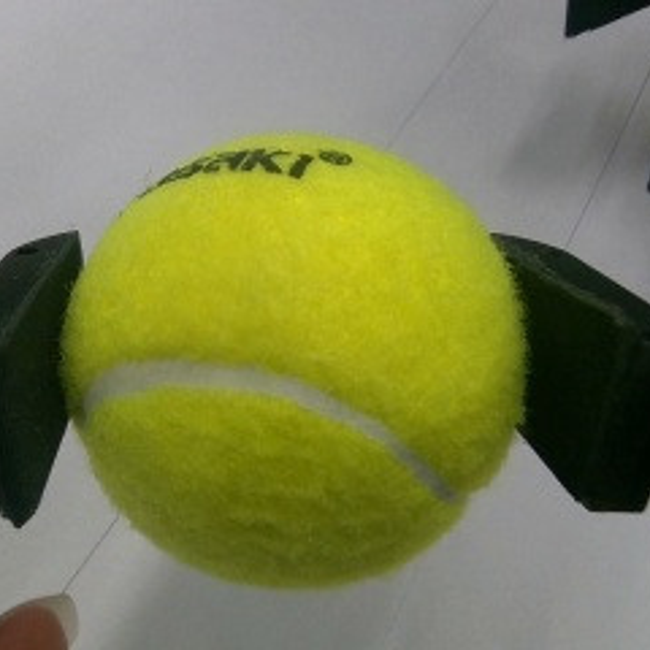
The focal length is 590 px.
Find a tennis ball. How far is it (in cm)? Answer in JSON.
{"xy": [293, 329], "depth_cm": 7.0}
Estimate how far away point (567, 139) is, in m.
0.30
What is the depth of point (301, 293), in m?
0.07
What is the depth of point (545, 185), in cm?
28.3
